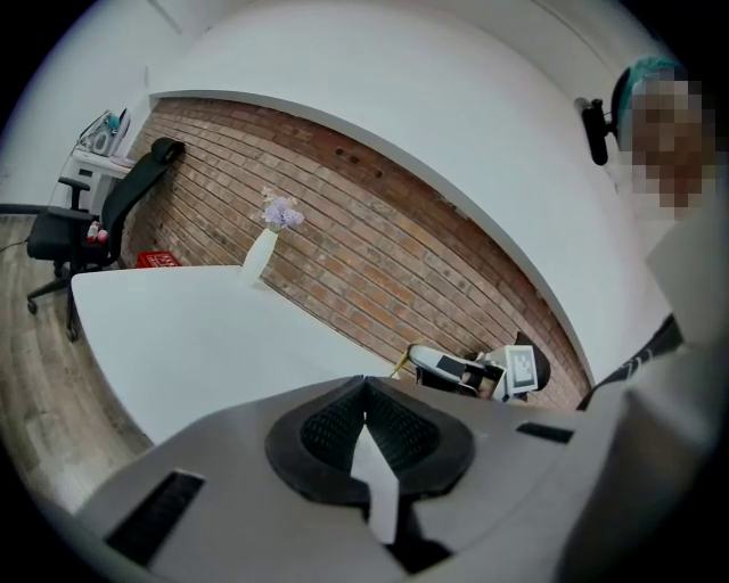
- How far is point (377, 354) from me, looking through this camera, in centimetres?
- Around 71.9 cm.
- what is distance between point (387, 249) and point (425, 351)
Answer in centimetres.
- Looks like 50.0 cm.
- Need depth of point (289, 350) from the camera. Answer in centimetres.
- It's about 42.6 cm away.
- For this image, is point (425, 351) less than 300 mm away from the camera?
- yep
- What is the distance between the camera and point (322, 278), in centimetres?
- It's 67.3 cm away.
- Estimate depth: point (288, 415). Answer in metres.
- Its depth is about 0.058 m.
